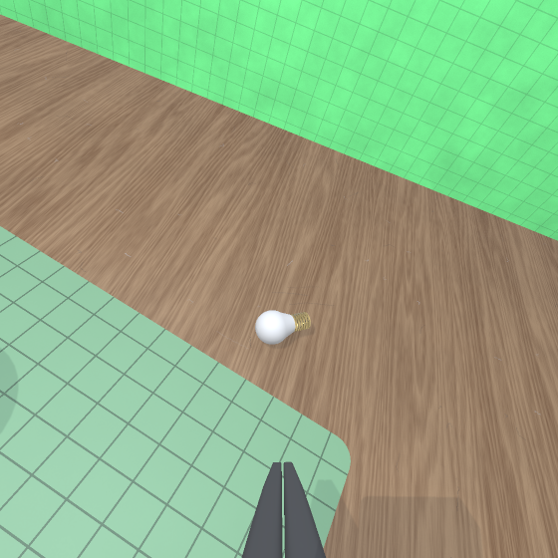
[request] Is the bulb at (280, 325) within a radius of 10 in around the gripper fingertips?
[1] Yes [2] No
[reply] 1
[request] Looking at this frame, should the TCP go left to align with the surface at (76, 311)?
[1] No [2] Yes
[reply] 2
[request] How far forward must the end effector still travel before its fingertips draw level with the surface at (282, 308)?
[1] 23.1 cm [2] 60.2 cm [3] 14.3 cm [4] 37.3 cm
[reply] 3
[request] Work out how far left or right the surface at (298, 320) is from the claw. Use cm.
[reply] 1.1 cm right.
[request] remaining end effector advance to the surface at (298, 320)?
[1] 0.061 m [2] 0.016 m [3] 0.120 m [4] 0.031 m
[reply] 3
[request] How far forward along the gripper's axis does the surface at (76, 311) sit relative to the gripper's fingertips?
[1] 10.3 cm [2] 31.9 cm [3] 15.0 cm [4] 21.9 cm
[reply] 1
